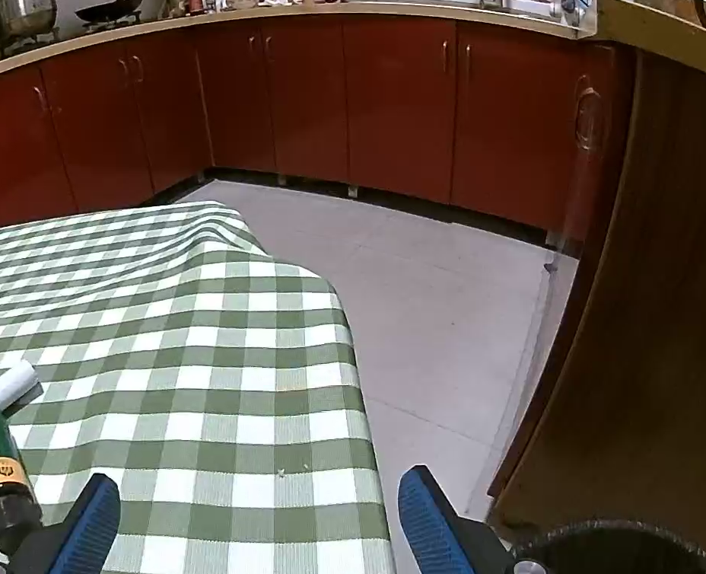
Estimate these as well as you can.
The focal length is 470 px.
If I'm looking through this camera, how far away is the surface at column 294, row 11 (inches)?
57.6 inches
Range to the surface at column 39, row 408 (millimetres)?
179 millimetres
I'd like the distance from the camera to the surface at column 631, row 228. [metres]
0.393 metres
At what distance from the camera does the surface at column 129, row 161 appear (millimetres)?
1548 millimetres
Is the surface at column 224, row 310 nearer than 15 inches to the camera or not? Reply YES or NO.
YES
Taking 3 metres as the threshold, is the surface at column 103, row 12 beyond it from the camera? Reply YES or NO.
NO
